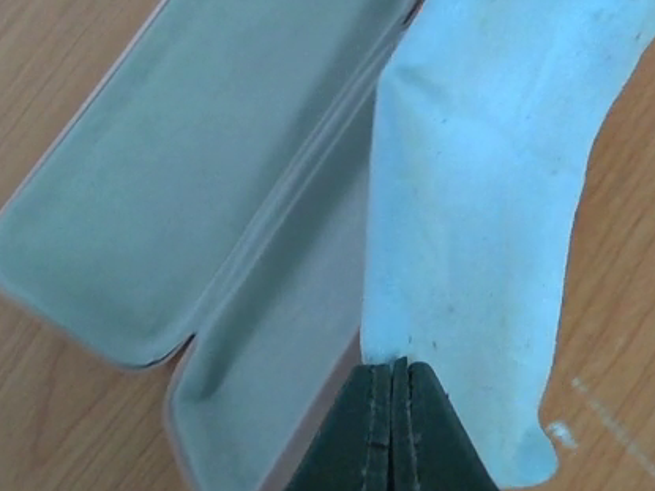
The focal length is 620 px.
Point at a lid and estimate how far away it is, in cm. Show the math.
Position in the image: (149, 215)
Edges: (122, 59), (297, 194)
Span in the image = sqrt((297 - 122)^2 + (194 - 59)^2) = 221 px
Actual span ≈ 7.2 cm
Distance from the camera = focal length * actual span / span in the image = 620 * 7.2 / 221 = 20.2 cm
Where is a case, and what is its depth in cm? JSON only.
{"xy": [193, 207], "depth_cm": 20.1}
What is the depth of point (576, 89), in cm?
14.7
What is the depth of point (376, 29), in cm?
20.8
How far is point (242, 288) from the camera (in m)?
0.19
